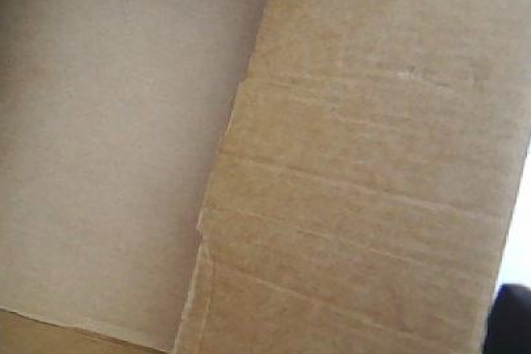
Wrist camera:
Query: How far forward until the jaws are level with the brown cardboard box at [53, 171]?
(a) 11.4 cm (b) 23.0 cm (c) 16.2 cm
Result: c
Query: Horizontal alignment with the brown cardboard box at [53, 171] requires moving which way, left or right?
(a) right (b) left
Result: b
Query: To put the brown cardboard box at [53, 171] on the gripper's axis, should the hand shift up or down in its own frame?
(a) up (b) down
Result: b
